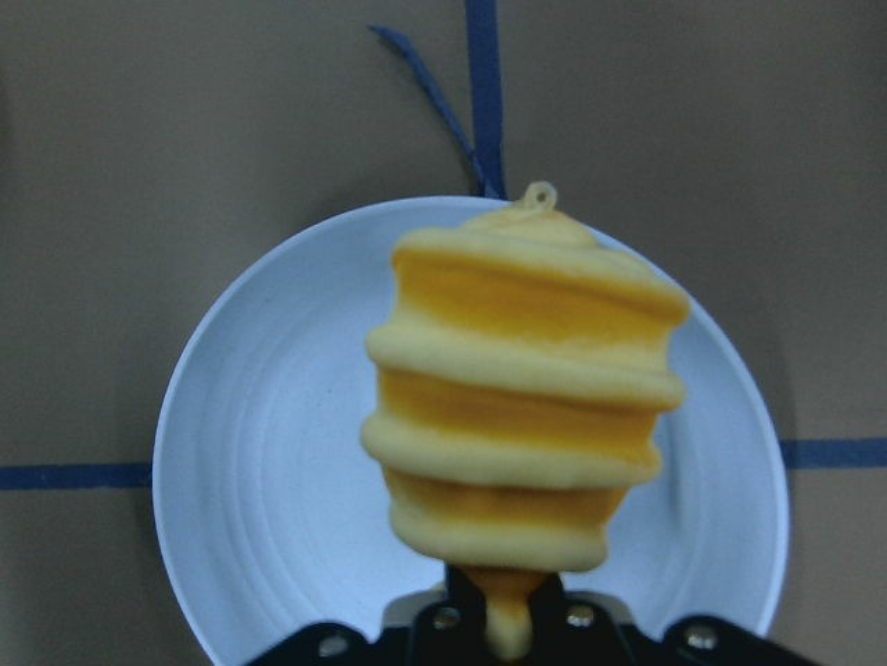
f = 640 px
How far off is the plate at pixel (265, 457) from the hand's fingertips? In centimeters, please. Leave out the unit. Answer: 10.5
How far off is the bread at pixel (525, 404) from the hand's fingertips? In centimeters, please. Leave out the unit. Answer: 6.0
